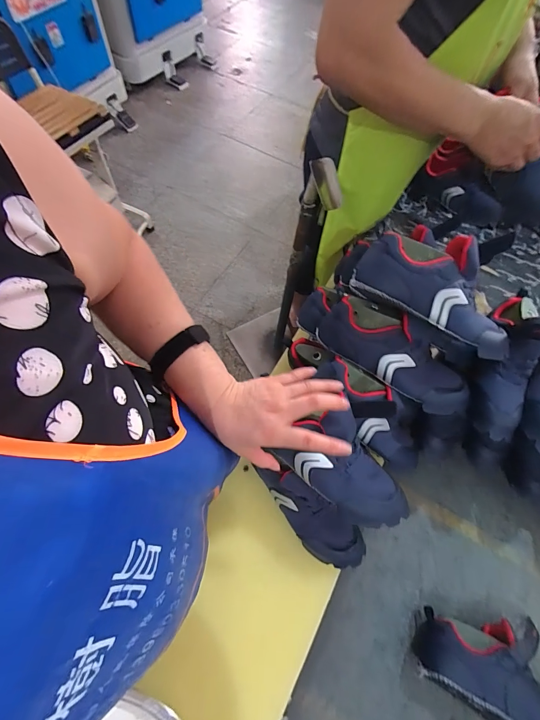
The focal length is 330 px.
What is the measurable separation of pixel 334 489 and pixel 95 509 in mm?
355

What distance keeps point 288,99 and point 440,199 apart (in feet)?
6.76

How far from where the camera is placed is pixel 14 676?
14.5cm

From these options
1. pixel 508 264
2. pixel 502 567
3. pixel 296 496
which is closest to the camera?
pixel 296 496

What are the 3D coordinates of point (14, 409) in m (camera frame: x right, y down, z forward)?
(-0.109, 0.021, 0.143)

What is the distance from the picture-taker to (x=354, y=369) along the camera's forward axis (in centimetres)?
51.9

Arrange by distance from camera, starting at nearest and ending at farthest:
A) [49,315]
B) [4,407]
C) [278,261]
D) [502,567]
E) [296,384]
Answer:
[4,407], [49,315], [296,384], [502,567], [278,261]

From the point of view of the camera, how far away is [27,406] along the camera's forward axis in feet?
0.49

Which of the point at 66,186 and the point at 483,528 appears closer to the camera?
the point at 66,186

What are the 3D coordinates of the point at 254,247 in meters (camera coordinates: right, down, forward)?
(-0.085, -0.611, 1.819)

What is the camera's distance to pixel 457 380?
1.757 feet

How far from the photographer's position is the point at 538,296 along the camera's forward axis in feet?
2.64

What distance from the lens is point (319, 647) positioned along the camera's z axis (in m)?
0.56

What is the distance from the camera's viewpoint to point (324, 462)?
0.46m

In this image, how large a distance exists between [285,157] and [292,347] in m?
2.02

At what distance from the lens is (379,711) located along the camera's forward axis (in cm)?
51.2

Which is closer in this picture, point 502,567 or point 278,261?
point 502,567

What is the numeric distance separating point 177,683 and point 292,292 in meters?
1.11

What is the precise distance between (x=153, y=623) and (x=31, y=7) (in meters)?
2.58

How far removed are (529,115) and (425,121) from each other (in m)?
0.14

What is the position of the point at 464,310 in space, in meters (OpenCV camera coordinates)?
(0.266, -0.067, 0.457)

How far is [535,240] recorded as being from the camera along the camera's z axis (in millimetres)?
887

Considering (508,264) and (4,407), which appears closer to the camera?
(4,407)
